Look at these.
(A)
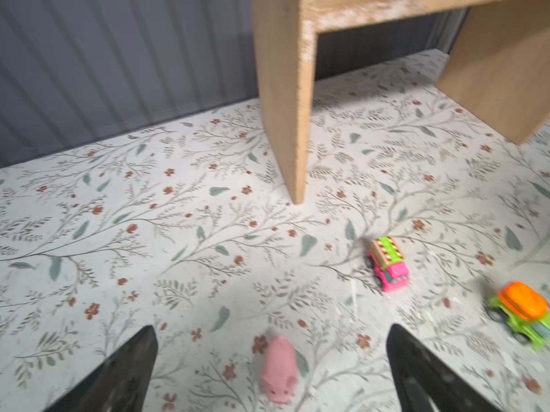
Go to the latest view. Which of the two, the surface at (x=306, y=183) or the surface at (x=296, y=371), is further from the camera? surface at (x=306, y=183)
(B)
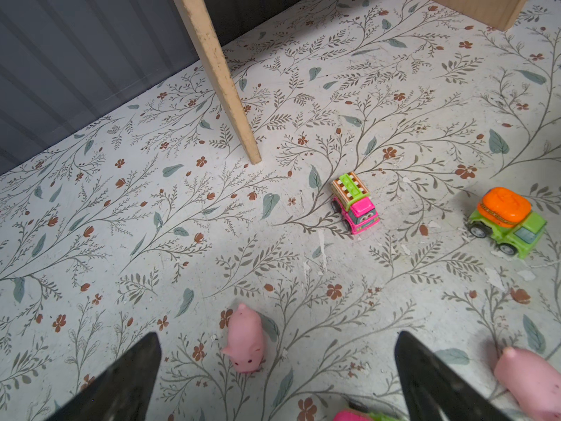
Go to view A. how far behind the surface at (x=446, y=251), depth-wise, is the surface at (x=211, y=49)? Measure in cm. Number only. 16.9
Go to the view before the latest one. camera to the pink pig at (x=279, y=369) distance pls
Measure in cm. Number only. 20.3
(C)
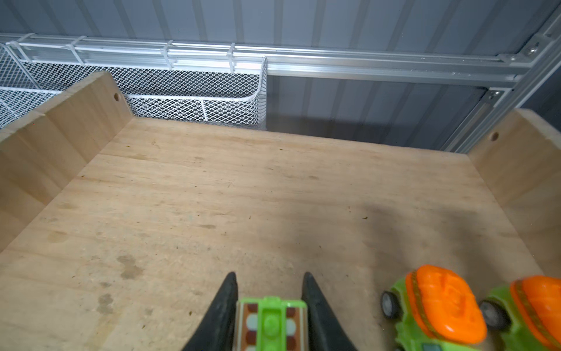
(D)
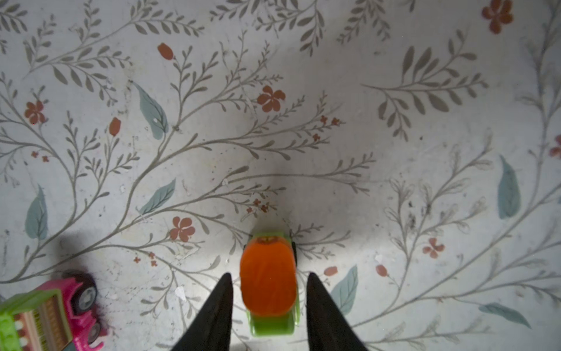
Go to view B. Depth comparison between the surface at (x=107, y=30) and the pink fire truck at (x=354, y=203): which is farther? surface at (x=107, y=30)
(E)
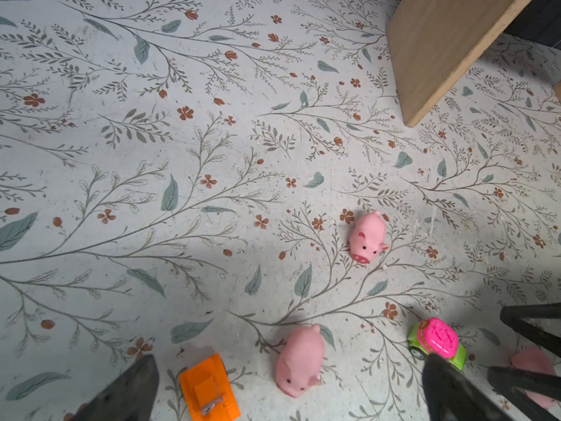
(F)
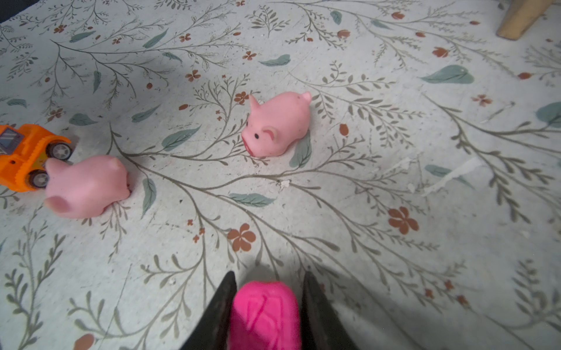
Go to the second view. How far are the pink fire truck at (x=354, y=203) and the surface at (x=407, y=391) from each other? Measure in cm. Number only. 15.2
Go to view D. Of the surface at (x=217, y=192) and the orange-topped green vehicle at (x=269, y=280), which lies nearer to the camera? orange-topped green vehicle at (x=269, y=280)
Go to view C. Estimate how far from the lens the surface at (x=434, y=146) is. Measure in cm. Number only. 41.7
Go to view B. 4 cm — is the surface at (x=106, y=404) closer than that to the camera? no
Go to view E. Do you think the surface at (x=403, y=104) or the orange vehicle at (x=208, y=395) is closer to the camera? orange vehicle at (x=208, y=395)
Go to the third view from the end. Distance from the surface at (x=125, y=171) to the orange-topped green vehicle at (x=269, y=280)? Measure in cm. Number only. 10.2
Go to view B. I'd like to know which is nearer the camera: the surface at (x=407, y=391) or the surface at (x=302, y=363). surface at (x=407, y=391)
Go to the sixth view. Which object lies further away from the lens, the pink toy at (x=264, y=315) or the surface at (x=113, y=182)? surface at (x=113, y=182)
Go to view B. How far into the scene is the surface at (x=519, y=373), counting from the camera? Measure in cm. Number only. 15.3
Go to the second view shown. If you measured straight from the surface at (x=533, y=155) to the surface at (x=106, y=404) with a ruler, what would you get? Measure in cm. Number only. 36.4
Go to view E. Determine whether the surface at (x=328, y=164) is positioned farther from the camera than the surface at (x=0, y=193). yes
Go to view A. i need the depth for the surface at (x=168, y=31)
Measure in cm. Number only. 41.1
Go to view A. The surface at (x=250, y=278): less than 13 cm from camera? no
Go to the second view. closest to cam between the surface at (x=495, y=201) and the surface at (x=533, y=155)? surface at (x=495, y=201)
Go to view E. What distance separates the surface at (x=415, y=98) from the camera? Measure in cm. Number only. 35.3
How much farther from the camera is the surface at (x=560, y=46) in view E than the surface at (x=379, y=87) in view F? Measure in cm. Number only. 48.3
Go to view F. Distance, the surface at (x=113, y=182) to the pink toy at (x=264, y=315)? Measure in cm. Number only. 11.3
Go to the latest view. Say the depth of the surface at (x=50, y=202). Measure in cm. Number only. 10.7
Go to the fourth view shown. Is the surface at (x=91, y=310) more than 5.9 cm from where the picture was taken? yes
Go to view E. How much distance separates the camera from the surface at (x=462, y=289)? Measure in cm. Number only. 28.0
